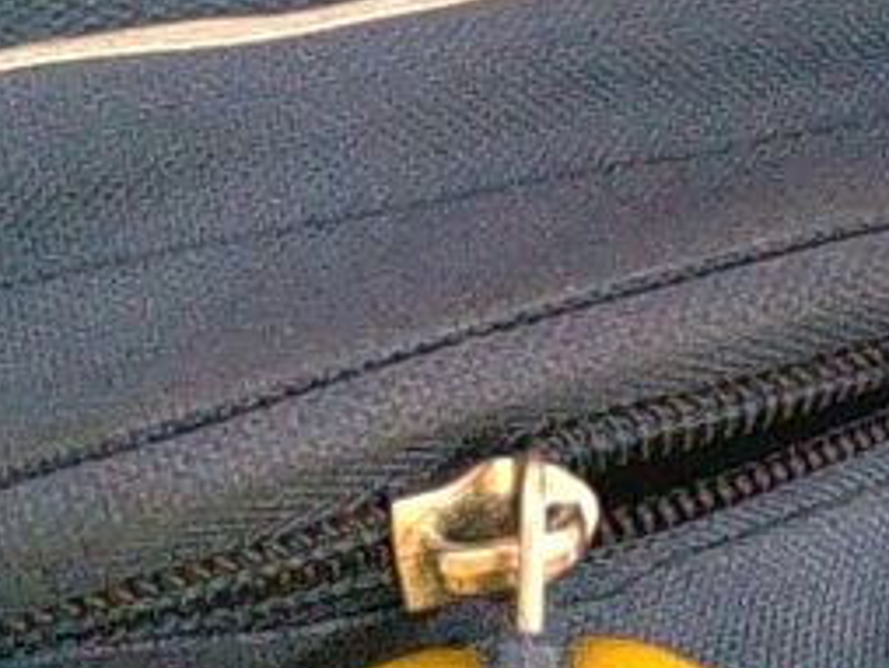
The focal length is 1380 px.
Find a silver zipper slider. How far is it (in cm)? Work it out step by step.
Location: (505, 526)
Endpoints: (394, 518), (584, 553)
Apparent size = sqrt((584 - 394)**2 + (553 - 518)**2) = 193 px
Actual size ~ 1.2 cm
Distance from the camera = focal length * actual size / apparent size = 1380 * 1.2 / 193 = 8.6 cm
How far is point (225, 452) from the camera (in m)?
0.087
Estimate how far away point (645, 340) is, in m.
0.096
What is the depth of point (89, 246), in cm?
10.0
